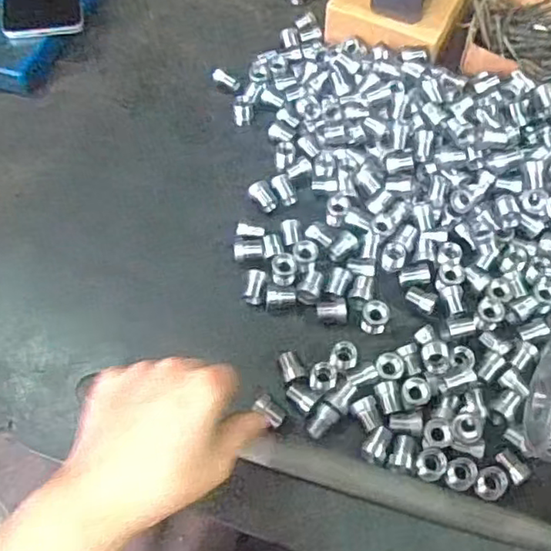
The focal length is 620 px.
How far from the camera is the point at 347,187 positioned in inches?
21.49

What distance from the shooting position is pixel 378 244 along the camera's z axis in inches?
20.33

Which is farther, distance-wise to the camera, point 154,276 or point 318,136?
point 318,136

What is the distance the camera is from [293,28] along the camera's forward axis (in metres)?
0.649

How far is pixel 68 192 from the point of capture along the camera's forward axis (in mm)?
562

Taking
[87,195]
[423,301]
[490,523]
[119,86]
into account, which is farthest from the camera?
[119,86]

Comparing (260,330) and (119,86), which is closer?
(260,330)

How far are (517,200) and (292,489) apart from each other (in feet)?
0.977

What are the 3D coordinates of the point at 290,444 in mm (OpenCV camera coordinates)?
(11, 119, 440)

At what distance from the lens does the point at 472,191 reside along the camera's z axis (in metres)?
0.523

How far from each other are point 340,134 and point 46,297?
0.942ft

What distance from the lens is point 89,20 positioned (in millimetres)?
657

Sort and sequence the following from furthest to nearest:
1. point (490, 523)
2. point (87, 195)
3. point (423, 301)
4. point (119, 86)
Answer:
point (119, 86), point (87, 195), point (423, 301), point (490, 523)

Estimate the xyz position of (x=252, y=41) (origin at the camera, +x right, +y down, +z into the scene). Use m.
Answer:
(-0.025, -0.254, 0.666)

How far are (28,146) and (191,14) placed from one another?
0.238 m

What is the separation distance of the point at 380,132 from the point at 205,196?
0.168 m

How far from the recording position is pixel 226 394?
358mm

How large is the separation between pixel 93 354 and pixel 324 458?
190 mm

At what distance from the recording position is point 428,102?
54.3cm

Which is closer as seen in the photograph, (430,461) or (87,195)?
(430,461)

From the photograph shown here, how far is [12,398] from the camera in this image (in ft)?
1.542

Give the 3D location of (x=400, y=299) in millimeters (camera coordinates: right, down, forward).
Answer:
(102, 19, 502)

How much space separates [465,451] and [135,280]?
11.41 inches
